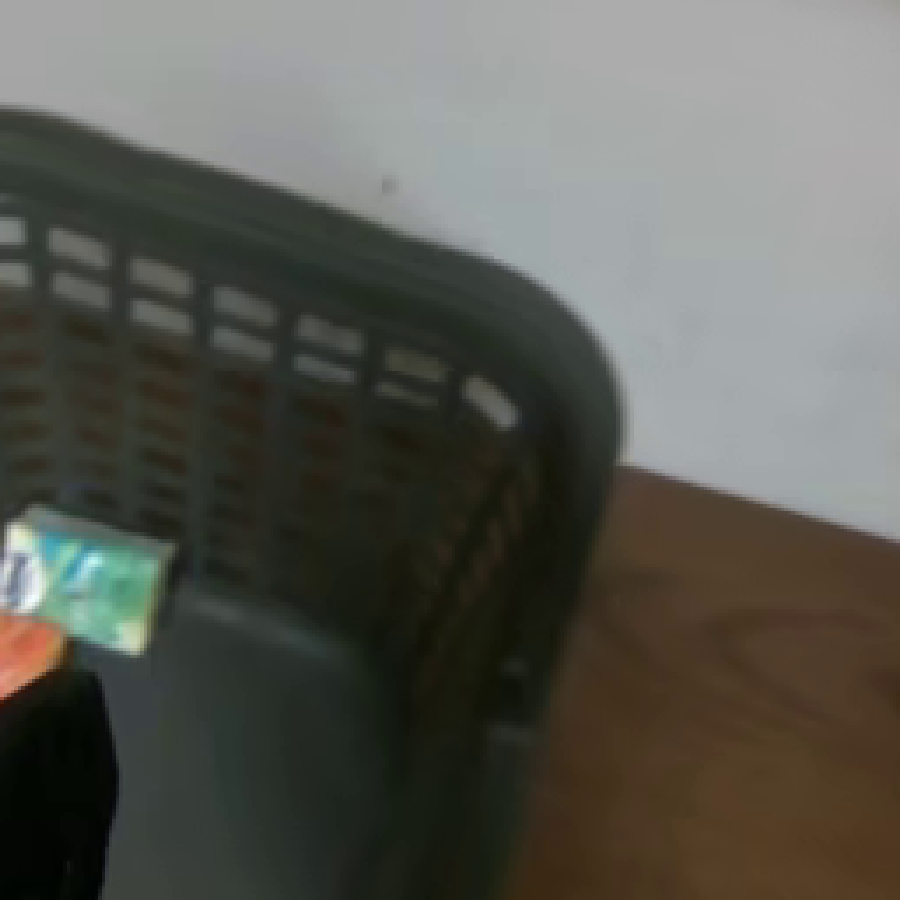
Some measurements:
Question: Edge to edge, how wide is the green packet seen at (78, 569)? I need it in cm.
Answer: 5.1

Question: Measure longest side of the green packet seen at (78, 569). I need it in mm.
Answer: 76

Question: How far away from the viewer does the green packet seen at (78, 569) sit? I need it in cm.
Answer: 52.8

